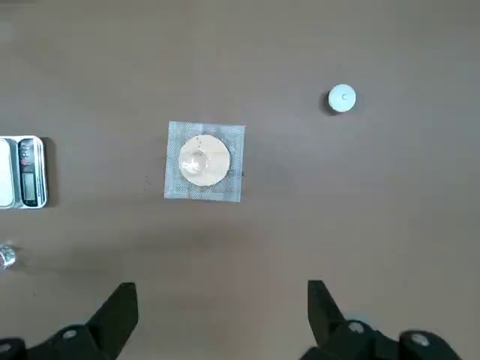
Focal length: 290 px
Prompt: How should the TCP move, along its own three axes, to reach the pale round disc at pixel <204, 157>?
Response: 52 millimeters left, 55 millimeters up, 322 millimeters forward

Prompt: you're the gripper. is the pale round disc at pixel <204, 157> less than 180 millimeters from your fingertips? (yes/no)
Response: no

